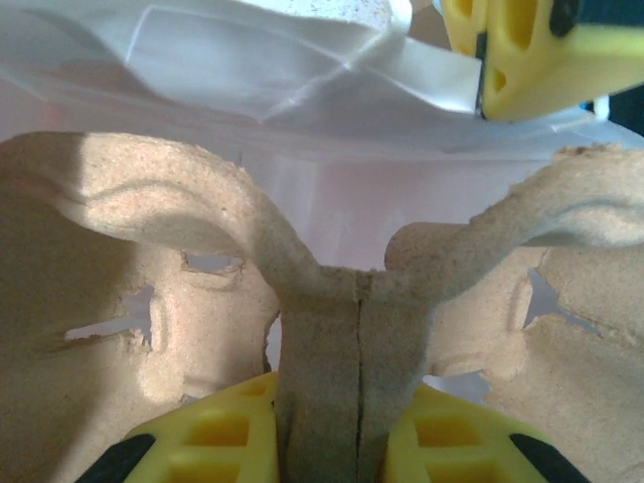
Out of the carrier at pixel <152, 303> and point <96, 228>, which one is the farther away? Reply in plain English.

From the camera's viewpoint, the farther of the carrier at pixel <152, 303> and point <96, 228> is the carrier at pixel <152, 303>.

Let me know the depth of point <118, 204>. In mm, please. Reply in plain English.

From where the picture was taken, point <118, 204> is about 66 mm away.

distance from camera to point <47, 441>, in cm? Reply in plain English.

In this image, the depth of point <47, 441> is roughly 9.4 cm.

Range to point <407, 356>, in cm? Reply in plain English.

The camera is separated from point <407, 356> by 6.4 cm.

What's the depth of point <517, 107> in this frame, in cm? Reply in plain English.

Point <517, 107> appears at a camera distance of 8.6 cm.

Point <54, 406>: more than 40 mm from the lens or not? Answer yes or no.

Yes.

